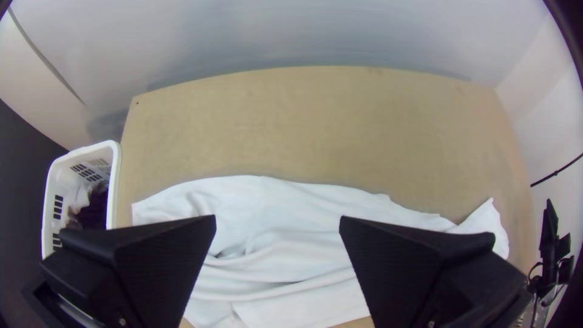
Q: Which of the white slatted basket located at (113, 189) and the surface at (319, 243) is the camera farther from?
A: The white slatted basket located at (113, 189).
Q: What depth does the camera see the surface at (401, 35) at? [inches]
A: Approximately 16.9 in.
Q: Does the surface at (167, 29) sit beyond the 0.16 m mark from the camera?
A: Yes.
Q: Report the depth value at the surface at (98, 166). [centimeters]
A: Approximately 43.2 cm.
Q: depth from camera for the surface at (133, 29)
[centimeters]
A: Approximately 33.9 cm.
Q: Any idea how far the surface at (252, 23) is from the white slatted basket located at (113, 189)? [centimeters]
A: Approximately 47.9 cm.
